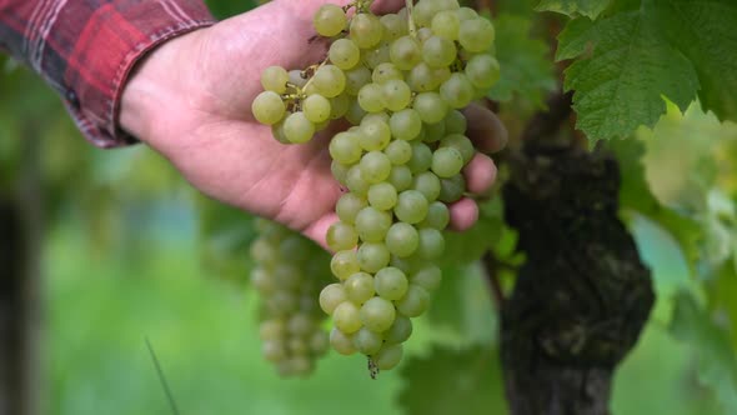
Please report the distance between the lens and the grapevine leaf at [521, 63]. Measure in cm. 104
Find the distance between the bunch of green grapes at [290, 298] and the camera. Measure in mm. 1168
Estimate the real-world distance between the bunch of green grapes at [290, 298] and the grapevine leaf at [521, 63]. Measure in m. 0.29
